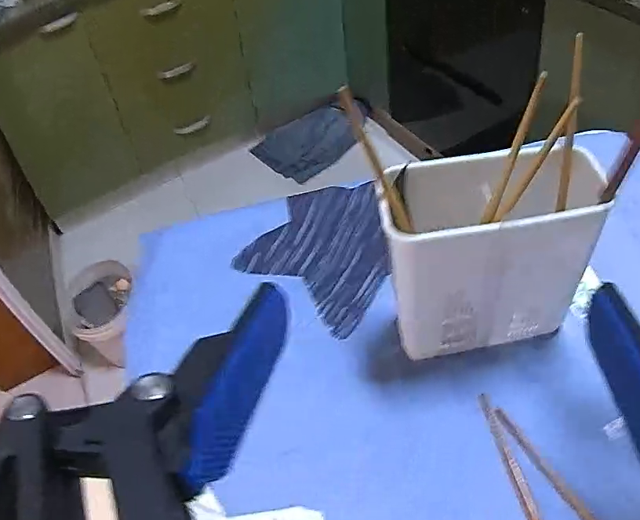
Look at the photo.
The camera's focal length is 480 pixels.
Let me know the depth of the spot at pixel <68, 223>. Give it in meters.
1.646 m

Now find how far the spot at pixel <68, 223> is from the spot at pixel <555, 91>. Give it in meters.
1.663 m

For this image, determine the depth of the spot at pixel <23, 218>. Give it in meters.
1.355 m

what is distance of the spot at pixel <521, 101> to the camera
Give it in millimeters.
1045 mm

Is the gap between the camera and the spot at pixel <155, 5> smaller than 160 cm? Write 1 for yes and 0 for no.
1

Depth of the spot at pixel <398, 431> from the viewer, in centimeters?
35.0 cm

